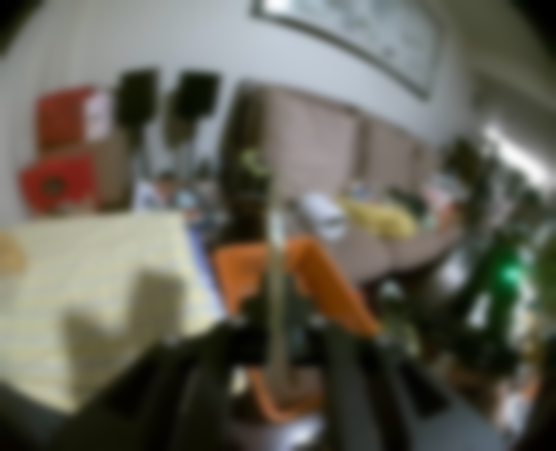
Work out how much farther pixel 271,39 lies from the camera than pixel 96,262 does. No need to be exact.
approx. 55 cm
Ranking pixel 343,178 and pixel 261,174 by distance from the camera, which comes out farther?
pixel 343,178
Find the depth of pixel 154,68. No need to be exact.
approx. 54 cm
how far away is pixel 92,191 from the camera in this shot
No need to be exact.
approx. 54 cm
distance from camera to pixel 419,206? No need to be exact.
approx. 110 cm
